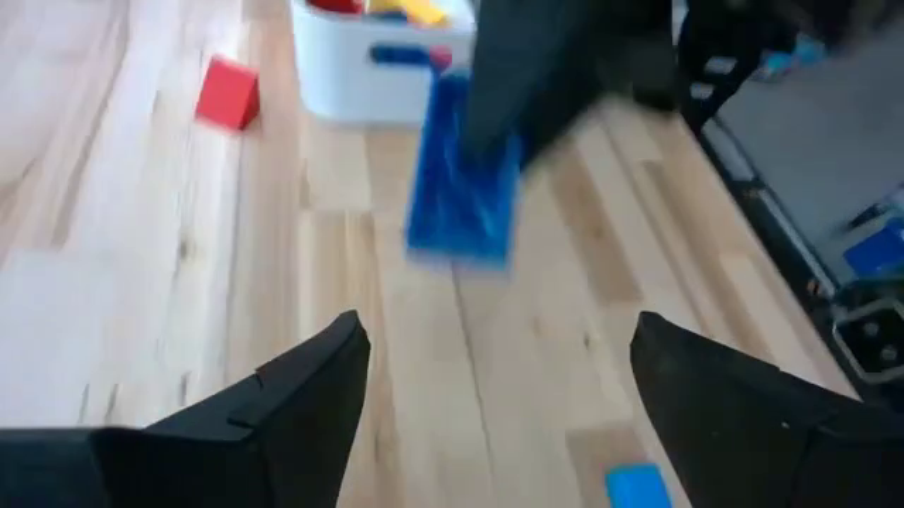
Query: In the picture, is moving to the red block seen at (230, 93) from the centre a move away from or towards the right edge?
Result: Away from
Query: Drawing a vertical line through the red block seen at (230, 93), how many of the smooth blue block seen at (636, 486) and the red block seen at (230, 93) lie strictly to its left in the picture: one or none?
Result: None
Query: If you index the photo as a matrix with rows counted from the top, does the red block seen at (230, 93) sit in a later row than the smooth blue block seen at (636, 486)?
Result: No
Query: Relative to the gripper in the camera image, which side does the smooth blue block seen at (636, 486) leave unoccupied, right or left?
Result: Left
